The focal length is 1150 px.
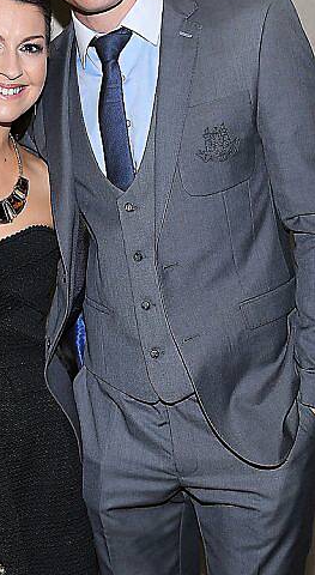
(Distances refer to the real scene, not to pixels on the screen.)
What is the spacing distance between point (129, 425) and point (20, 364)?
0.71 feet

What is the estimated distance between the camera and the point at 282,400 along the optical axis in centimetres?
197

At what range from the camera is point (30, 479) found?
6.46 ft

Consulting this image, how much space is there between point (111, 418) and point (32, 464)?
0.53 feet

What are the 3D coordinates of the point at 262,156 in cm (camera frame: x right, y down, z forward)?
(18, -22, 197)

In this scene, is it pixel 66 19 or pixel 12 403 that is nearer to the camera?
pixel 12 403

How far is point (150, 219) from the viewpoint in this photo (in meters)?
1.90

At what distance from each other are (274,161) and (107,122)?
0.94ft

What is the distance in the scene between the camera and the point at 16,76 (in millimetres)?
1896

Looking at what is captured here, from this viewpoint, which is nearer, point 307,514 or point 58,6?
point 307,514

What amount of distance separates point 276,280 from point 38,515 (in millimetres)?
580

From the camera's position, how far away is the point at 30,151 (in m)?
2.14

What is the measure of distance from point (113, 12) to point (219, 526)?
0.89m

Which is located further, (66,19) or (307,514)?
(66,19)

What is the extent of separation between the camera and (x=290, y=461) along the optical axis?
1946 millimetres

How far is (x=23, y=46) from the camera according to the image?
1917 millimetres

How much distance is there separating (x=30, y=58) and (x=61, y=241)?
1.01 ft

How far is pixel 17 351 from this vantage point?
1.99m

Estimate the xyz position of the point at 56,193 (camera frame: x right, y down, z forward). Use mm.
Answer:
(-174, -162, 1999)

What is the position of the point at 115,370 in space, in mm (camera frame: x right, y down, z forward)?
(-73, 144, 1988)

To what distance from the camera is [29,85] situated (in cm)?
192
